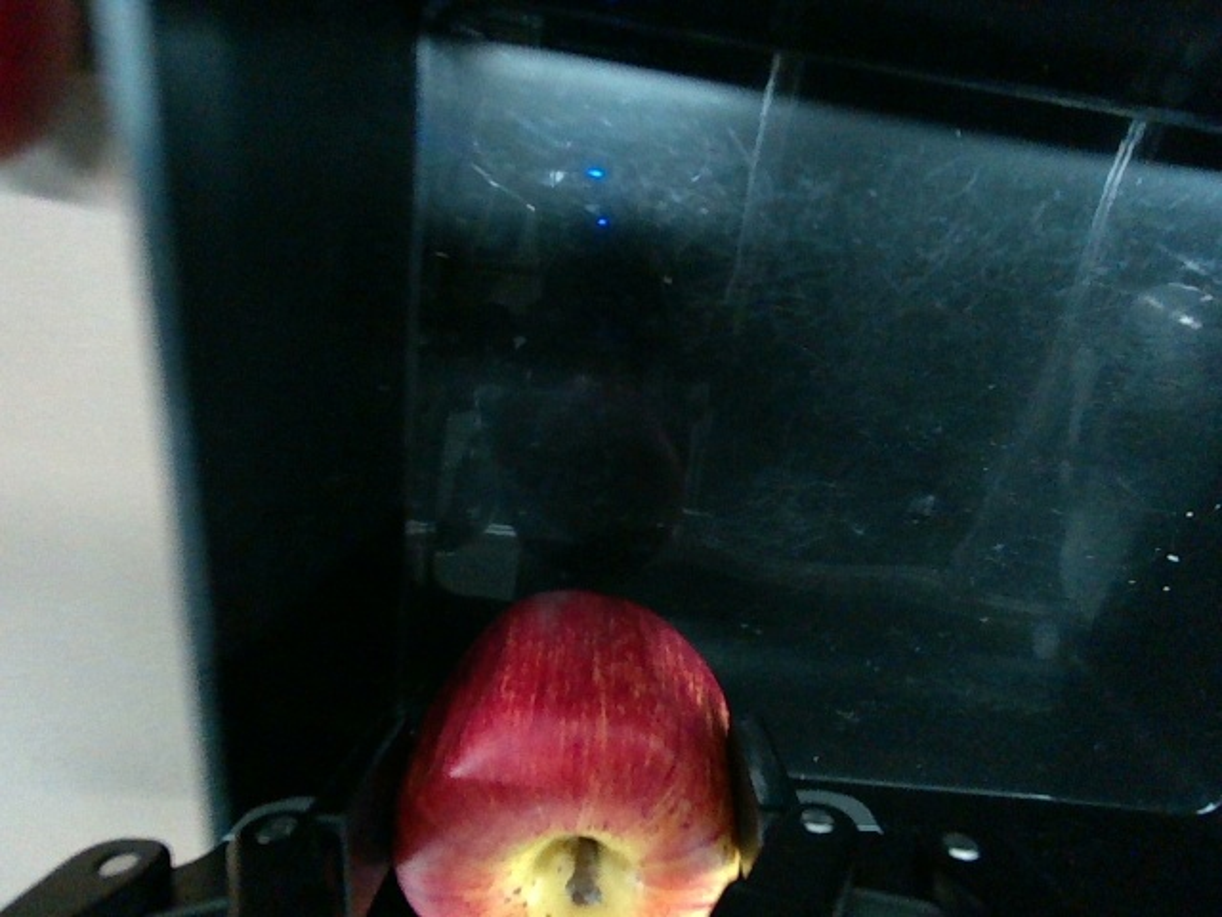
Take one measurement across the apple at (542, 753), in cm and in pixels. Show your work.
Real size ≈ 5.8 cm
Edge pixels: (415, 753), (728, 753)
Apparent size = 728 - 415 = 313 px
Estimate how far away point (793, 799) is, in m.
0.12
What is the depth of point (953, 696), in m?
0.25
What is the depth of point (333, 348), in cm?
14.7
